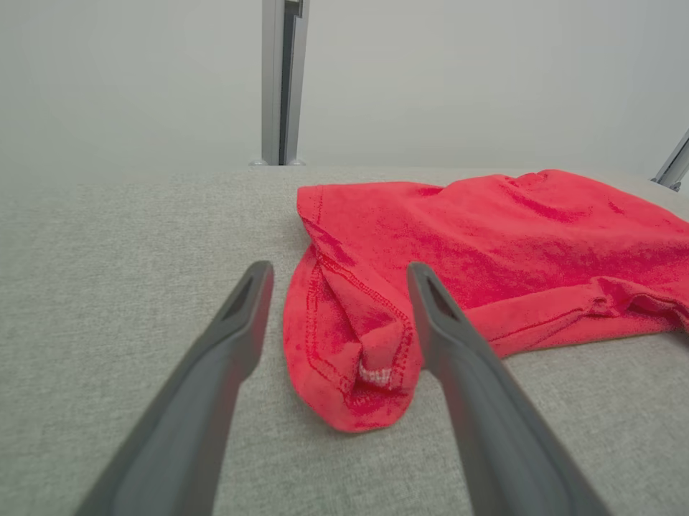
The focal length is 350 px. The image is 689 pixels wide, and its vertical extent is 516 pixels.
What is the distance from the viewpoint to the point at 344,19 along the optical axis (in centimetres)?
51.9

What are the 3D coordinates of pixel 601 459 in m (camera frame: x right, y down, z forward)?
(0.116, 0.091, 0.154)

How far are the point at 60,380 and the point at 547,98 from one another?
847mm

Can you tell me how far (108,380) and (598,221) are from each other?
0.346 metres

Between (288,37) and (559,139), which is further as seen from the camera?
(559,139)

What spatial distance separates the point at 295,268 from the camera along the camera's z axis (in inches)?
8.59

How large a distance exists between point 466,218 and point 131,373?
0.700 ft

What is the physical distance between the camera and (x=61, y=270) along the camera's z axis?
19.5 cm

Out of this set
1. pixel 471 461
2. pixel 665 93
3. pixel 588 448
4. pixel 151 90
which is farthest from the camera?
pixel 665 93

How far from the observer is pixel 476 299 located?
0.680 feet

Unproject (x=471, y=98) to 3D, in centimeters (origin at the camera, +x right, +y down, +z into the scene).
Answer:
(24.1, -30.5, 65.0)

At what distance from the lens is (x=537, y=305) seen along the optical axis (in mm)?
194

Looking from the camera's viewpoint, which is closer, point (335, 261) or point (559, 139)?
point (335, 261)

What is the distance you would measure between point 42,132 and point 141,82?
0.549 ft

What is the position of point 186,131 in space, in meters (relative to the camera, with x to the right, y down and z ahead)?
(-0.255, -0.205, 0.559)

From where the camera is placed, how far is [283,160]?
655 millimetres

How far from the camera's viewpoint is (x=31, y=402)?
0.139 metres

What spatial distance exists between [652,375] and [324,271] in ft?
0.649

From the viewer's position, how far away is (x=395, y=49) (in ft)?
1.851

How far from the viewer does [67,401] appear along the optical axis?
0.142m

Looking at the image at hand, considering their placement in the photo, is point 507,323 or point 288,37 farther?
point 288,37

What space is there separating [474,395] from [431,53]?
2.129 feet

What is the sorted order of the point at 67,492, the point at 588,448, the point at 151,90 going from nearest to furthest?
1. the point at 67,492
2. the point at 588,448
3. the point at 151,90
